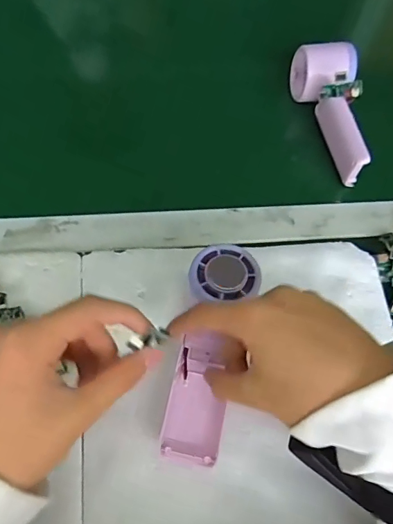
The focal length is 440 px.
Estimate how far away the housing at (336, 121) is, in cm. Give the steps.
Edge pixels: (329, 42), (348, 187)
Physical size ≈ 15.4 cm
Size in the image = √((348 − 329)² + (187 − 42)²) = 146 px
Depth = focal length × physical size ÷ size in the image = 440 × 15.4 ÷ 146 = 46.4 cm
